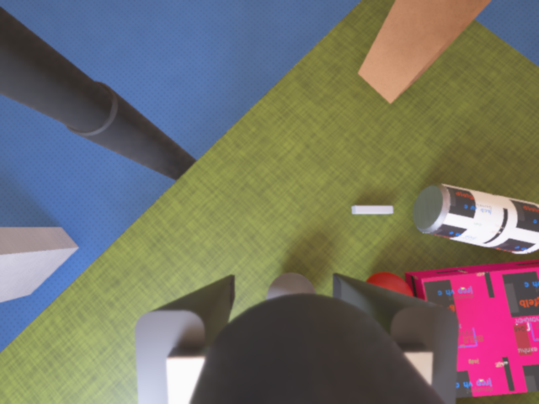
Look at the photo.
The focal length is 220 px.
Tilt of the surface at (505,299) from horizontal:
0°
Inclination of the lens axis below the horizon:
83°
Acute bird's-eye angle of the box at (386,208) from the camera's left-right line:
0°
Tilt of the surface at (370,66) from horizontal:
90°
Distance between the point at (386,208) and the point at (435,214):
0.06 m
